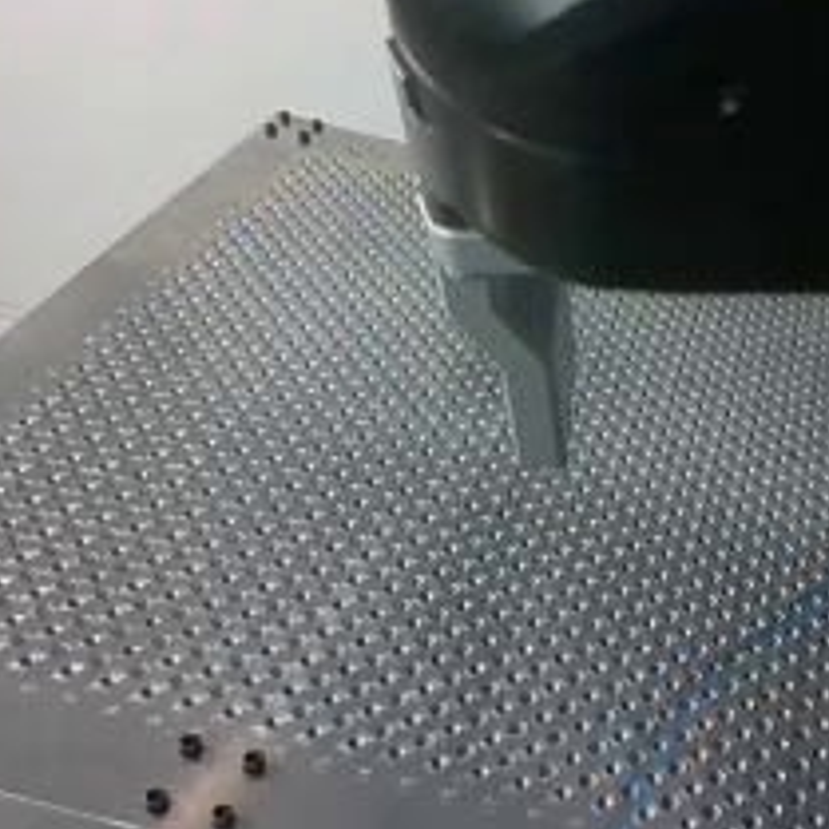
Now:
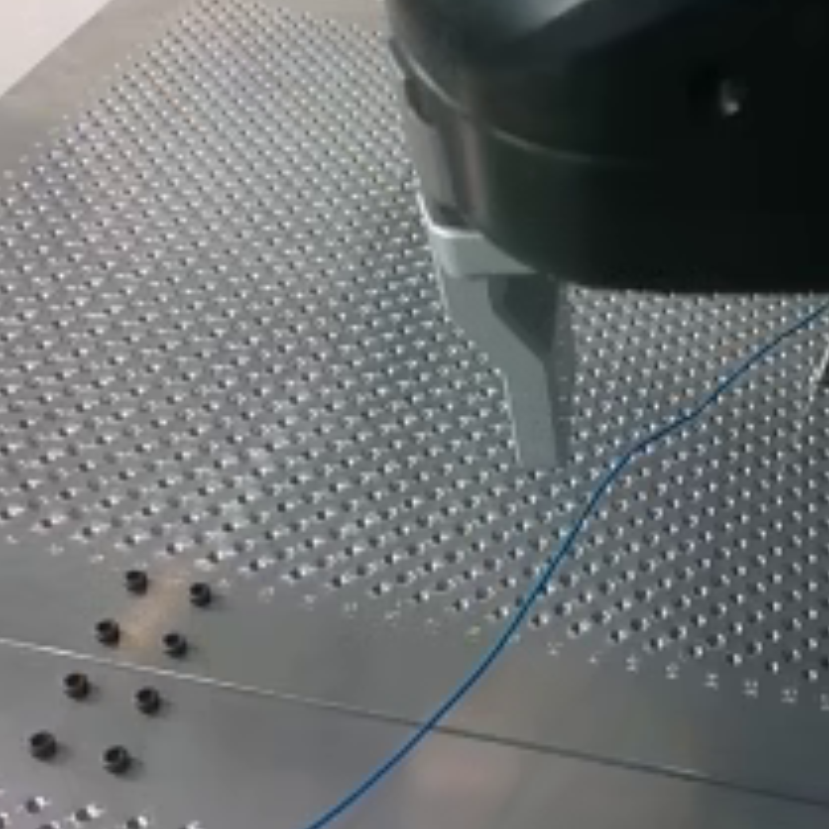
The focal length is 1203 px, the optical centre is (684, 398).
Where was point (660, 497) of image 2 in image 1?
[736, 668]
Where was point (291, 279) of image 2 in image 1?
[372, 433]
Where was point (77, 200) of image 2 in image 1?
[168, 351]
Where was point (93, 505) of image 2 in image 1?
[155, 664]
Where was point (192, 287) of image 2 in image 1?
[274, 439]
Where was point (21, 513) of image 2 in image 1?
[83, 670]
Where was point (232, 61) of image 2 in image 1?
[330, 219]
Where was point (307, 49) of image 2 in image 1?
[403, 207]
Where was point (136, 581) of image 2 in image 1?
[191, 746]
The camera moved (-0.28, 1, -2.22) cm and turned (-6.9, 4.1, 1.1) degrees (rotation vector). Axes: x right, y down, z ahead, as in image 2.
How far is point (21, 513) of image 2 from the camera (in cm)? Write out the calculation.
In image 1: (83, 670)
Lens distortion: small
Without the rotation = (83, 670) rotated by (6.9, -4.1, -1.1) degrees = (-11, 541)
Parallax in x = -11 − 21 = -32 px
Pixels from centre = -11 − 684 = -695 px
Depth = (focal length × move right − pixels from centre × move ahead) / parallax = (1203 × (-0.28) − (-695) × (-2.22)) / (-32) = (-336.84 − 1542.9) / (-32) = -1879.74 / (-32) = 58.7 cm
